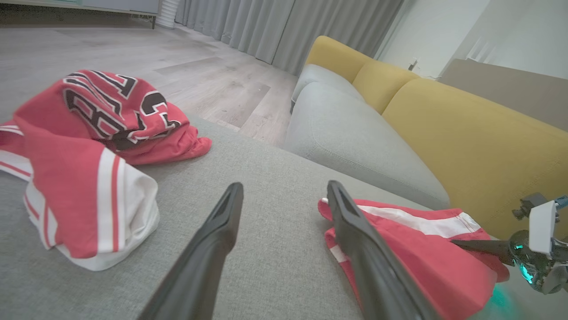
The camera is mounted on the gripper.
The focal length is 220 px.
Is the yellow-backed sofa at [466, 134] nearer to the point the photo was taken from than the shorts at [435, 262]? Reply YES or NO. NO
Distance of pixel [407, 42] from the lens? 93.2 inches.
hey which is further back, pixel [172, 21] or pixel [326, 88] Pixel [172, 21] is the farther one.
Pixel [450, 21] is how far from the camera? It's roughly 67.8 inches from the lens.
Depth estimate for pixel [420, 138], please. Roughly 42.4 inches from the viewpoint.
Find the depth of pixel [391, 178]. About 26.2 inches from the camera.
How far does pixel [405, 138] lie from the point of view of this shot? Looks like 47.1 inches.
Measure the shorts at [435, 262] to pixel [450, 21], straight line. About 91.4 inches apart.
